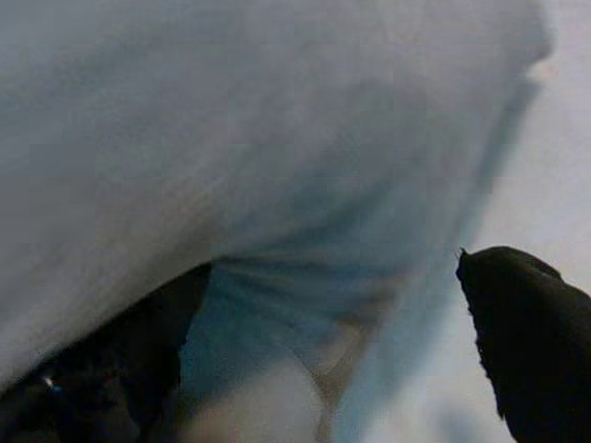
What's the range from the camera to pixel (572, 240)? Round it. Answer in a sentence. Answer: From the lens, pixel (572, 240) is about 0.24 m away.
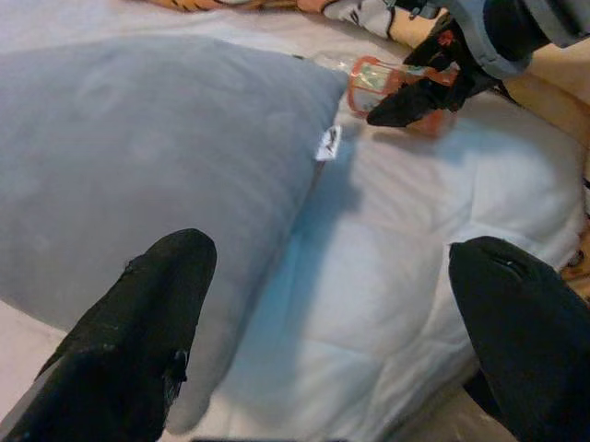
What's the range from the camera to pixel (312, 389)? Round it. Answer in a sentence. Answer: From the lens, pixel (312, 389) is about 0.29 m away.
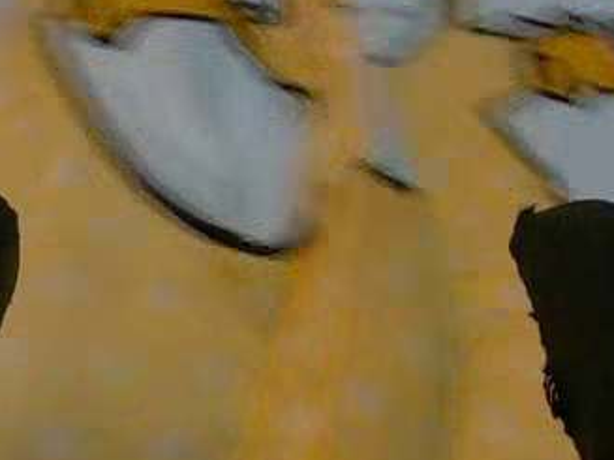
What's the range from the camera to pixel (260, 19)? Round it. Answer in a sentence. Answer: From the lens, pixel (260, 19) is about 0.36 m away.
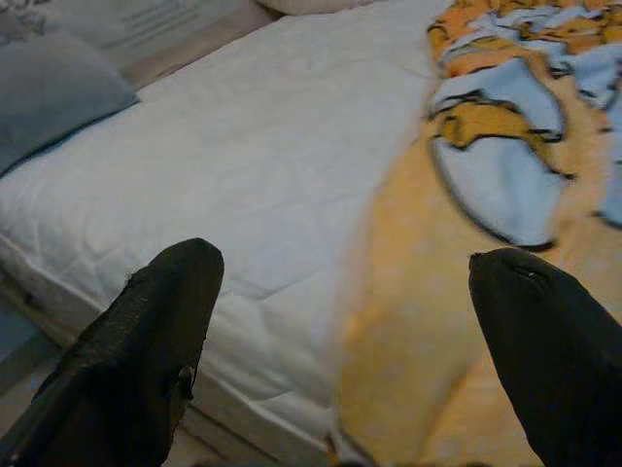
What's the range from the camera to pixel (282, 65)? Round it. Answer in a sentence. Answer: From the lens, pixel (282, 65) is about 0.92 m away.
